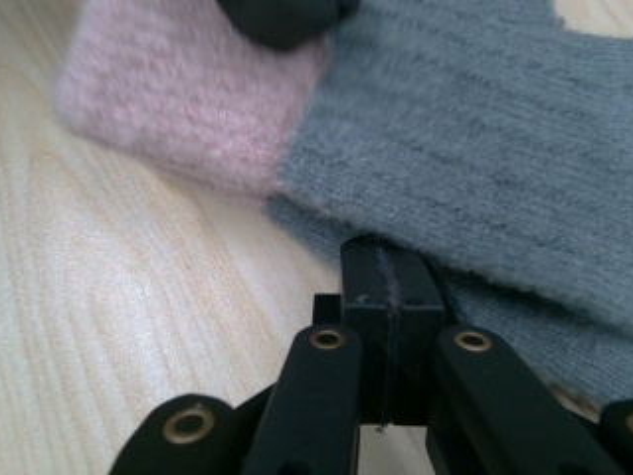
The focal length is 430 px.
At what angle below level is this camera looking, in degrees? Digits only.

68

